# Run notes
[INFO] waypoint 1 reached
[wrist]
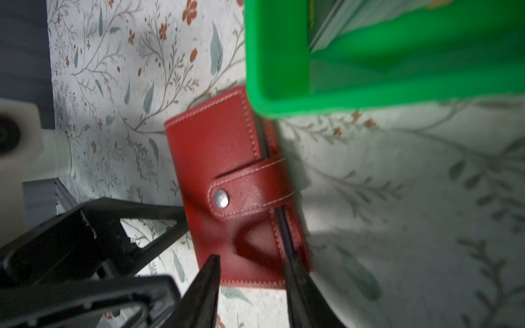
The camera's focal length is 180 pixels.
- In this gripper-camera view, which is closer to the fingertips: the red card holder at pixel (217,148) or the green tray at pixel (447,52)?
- The red card holder
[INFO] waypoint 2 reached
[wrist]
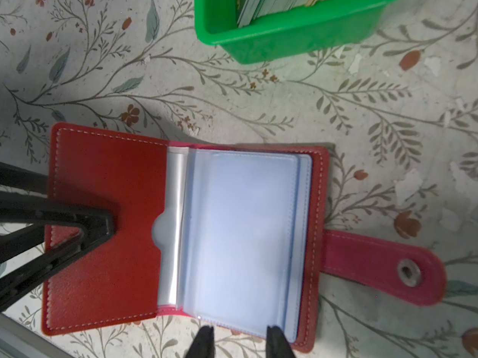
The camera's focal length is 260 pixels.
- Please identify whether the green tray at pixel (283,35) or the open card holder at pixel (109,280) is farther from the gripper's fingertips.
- The green tray
